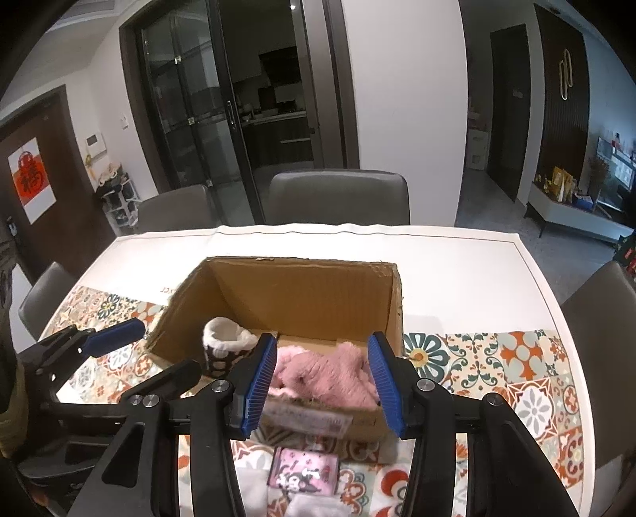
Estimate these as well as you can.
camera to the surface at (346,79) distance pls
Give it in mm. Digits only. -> 903
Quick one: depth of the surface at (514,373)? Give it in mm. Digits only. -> 247
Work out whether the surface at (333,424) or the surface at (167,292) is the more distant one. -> surface at (167,292)
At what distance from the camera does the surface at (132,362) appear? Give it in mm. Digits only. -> 334
